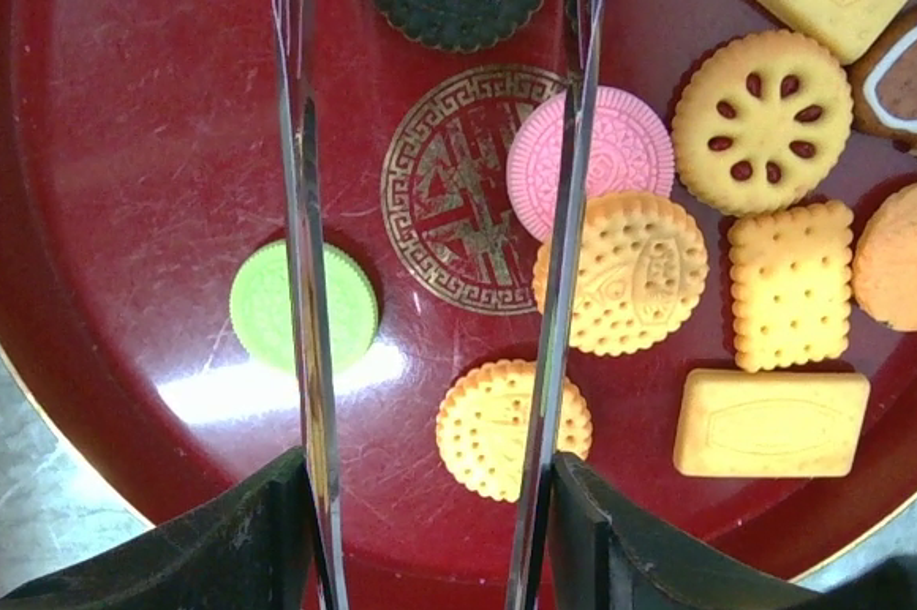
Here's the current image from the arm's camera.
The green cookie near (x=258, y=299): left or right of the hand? Left.
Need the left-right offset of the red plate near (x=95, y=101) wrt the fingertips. Left 0.096 m.
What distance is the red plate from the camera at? 0.189 m.
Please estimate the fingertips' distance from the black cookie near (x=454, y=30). 0.109 m.
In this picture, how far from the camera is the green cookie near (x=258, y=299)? 0.203 m.
